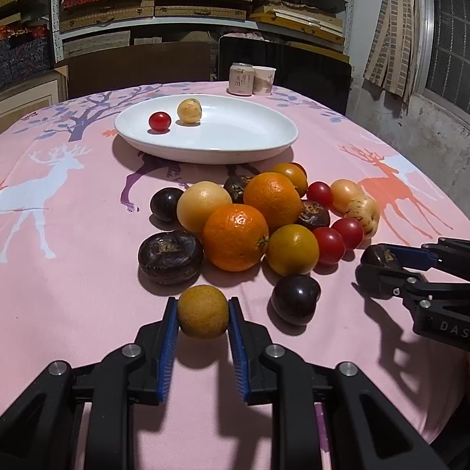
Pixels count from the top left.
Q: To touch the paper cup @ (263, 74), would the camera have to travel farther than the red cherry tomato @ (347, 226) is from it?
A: Yes
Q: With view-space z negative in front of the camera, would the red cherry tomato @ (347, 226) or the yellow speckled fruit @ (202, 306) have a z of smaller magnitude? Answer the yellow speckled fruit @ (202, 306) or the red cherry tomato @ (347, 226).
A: The yellow speckled fruit
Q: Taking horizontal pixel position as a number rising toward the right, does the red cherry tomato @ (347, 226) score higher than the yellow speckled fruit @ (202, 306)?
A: Yes
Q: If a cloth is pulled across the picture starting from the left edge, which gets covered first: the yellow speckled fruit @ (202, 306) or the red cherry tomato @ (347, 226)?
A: The yellow speckled fruit
